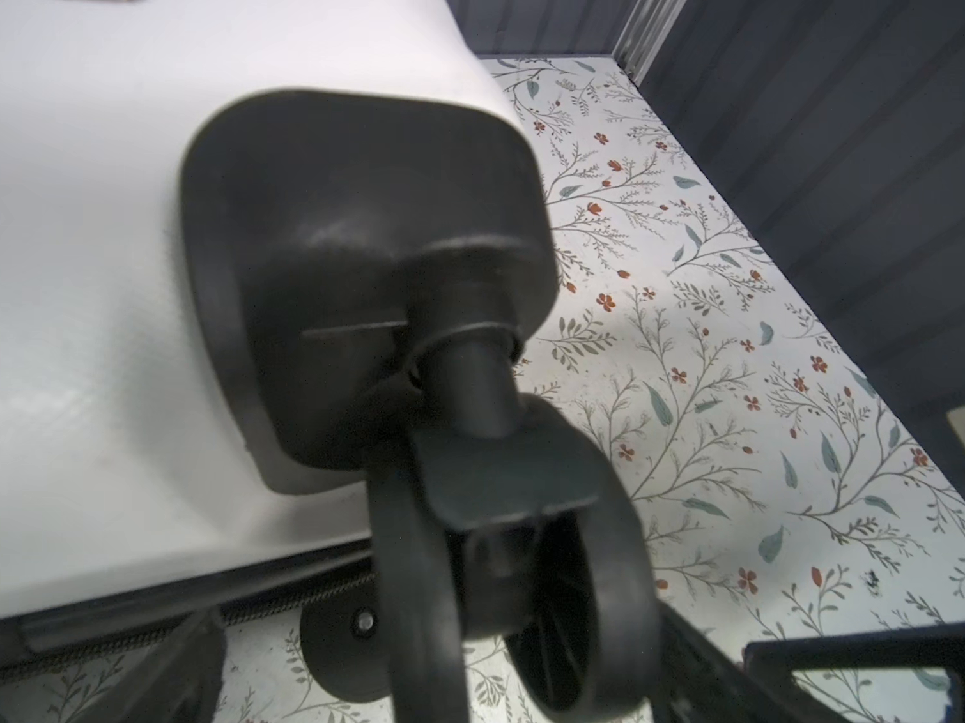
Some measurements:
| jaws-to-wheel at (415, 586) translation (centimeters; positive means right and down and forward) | [-0.2, -3.3, -1.6] |
